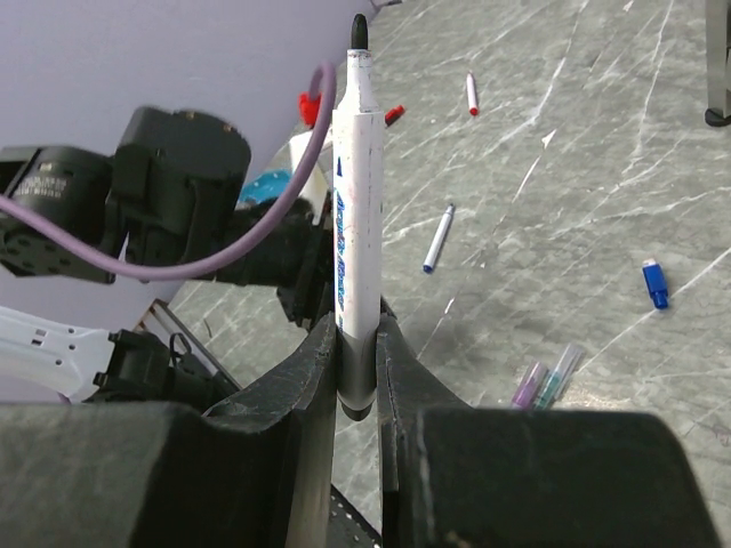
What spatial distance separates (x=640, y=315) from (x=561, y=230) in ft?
0.356

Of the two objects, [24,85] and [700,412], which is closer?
[700,412]

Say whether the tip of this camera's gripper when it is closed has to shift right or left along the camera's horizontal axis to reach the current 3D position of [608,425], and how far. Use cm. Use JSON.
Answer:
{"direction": "right", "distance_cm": 2.3}

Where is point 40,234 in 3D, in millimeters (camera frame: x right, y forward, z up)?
(-195, 259, 22)

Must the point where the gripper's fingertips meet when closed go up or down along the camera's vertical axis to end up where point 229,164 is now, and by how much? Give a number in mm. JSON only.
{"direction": "up", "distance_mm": 80}

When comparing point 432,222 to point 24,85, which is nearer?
point 432,222

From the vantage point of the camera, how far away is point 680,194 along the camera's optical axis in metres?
0.371

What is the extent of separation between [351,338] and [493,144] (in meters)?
0.454

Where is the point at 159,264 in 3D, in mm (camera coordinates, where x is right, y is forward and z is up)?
(-140, 292, 5)

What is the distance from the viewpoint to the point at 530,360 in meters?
0.374

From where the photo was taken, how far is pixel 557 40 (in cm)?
54.7

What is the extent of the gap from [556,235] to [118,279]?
27.12 inches

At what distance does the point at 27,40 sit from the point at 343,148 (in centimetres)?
71.2

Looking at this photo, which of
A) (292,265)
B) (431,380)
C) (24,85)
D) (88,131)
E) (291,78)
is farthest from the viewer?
(291,78)

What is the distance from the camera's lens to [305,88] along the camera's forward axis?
86.1 cm

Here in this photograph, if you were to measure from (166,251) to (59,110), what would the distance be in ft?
1.657

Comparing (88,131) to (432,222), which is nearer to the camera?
(432,222)

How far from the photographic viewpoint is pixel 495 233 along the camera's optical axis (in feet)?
1.502

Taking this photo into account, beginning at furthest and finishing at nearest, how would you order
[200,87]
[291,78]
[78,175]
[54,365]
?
[291,78] → [200,87] → [54,365] → [78,175]

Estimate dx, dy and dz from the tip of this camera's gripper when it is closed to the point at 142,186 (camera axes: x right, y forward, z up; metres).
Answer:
(-0.126, 0.103, 0.067)

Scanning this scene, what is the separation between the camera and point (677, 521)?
0.095 ft

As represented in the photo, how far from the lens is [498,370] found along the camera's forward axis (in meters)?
0.384

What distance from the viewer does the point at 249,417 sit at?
0.068m

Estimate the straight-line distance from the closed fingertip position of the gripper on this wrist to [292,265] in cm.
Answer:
19.6

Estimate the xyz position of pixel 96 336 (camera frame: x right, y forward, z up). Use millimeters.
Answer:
(-290, 464, -67)

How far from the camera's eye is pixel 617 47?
489 mm

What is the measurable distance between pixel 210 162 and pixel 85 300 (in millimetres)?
615
